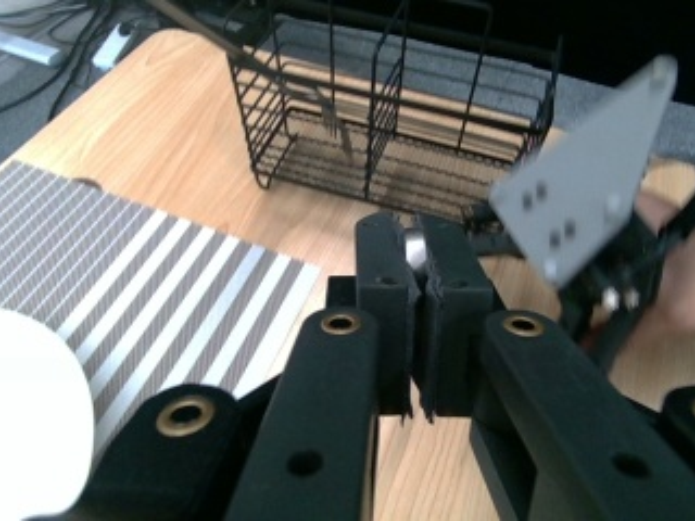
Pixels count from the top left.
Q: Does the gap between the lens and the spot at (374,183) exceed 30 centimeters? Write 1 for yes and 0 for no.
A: 1
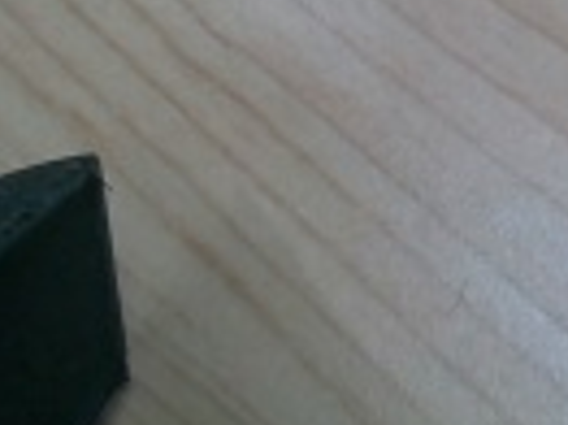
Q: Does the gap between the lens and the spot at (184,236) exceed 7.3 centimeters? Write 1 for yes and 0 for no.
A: 1
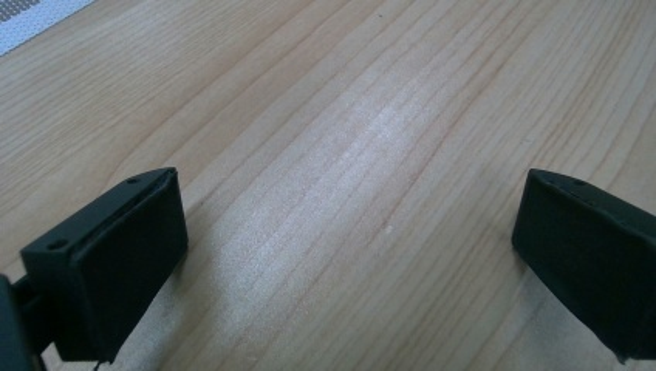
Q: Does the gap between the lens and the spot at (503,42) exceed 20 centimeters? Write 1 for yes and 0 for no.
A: 0
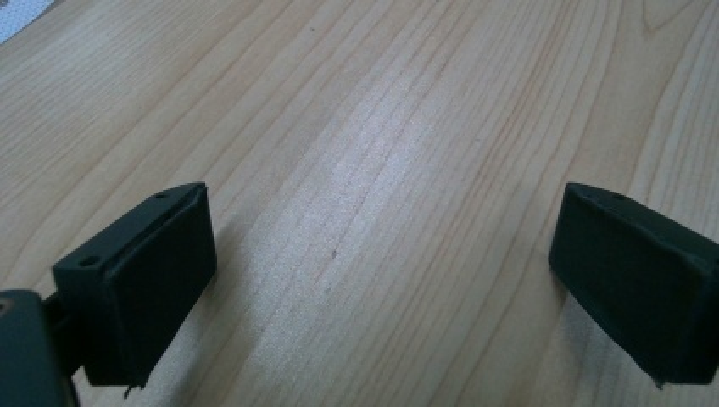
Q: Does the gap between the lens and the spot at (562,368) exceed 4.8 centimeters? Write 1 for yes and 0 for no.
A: 1
